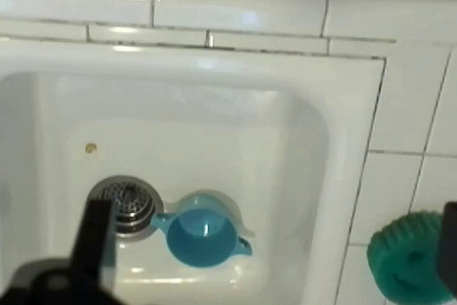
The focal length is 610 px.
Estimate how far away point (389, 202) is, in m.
0.630
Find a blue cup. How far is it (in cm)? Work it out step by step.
Location: (199, 229)
Endpoints: (181, 201), (218, 264)
Size in pixels = √((218 − 181)² + (264 − 201)²) = 73 px
Physical size ≈ 10.4 cm
Depth = focal length × physical size / size in pixels = 610 × 10.4 / 73 = 86.9 cm
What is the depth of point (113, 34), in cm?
56.1
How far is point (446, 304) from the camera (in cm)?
68.2
